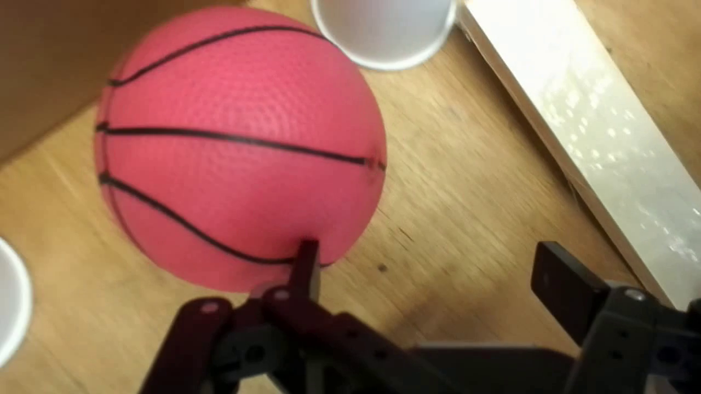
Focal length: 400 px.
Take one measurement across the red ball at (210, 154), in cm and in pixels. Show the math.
Physical span ≈ 10.6 cm
Edge pixels: (102, 191), (375, 99)
Span in pixels = √((375 − 102)² + (191 − 99)²) = 288 px
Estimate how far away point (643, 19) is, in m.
0.26
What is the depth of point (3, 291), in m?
0.22
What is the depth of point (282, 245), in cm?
14.8
